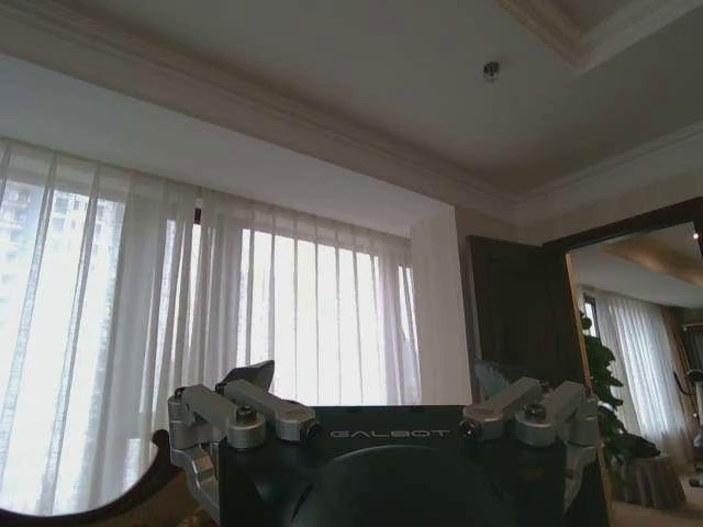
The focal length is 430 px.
viewer distance to the surface at [308, 115] - 6.9 feet
closer: the surface at [555, 231] or the surface at [493, 29] - the surface at [493, 29]
the surface at [509, 205] camera depth - 10.1 feet
camera range to the surface at [145, 322] - 7.6 feet
measured depth of the surface at [490, 56] - 5.9 feet
camera range to the surface at [285, 271] - 9.5 feet
